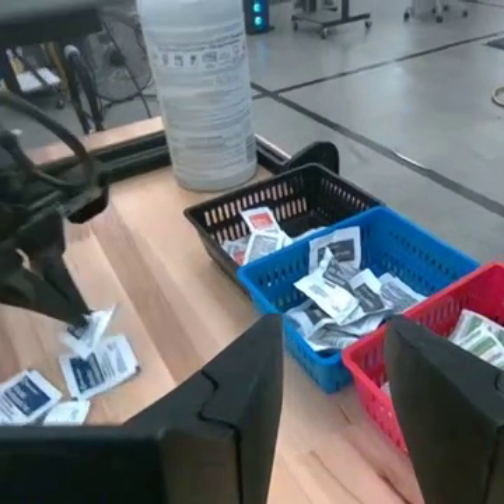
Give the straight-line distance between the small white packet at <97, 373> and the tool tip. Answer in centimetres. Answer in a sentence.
Distance from the claw tips to the small white packet at <97, 373> is estimated at 29.4 cm.
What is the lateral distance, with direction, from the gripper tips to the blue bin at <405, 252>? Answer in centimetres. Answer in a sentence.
The lateral move that lines the hand up with the blue bin at <405, 252> is 8.7 cm to the right.
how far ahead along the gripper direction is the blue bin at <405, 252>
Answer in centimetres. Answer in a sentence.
To be level with the blue bin at <405, 252>, the gripper must still advance 27.4 cm.
